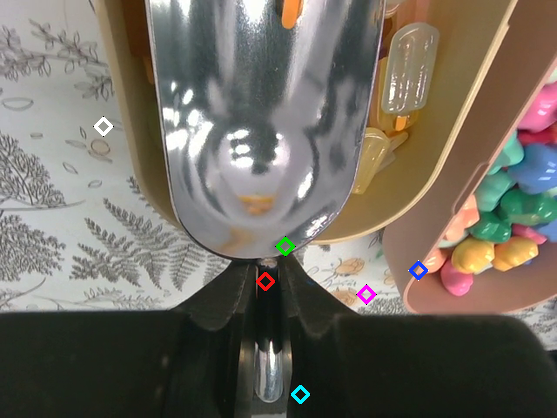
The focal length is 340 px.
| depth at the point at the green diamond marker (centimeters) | 11.0 |
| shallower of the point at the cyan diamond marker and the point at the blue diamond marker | point at the cyan diamond marker |
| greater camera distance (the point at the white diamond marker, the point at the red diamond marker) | point at the white diamond marker |
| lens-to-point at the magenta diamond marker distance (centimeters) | 25.0 |
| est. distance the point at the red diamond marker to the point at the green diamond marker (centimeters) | 1.3 |
